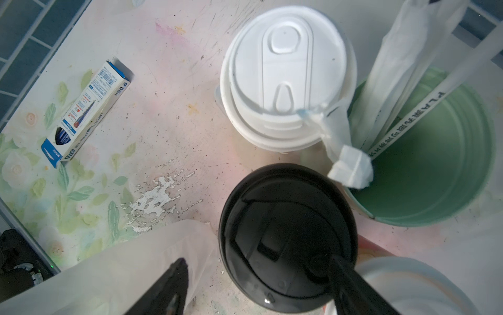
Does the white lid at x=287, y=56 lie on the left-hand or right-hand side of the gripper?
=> Right!
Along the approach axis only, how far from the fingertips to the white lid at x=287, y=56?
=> Still 0.059m.
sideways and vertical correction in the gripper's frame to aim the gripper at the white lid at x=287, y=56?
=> It's 0.019m to the right and 0.094m up in the gripper's frame.
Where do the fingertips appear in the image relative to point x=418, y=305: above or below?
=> The fingertips appear above point x=418, y=305 in the image.
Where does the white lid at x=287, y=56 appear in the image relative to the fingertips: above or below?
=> The white lid at x=287, y=56 appears above the fingertips in the image.
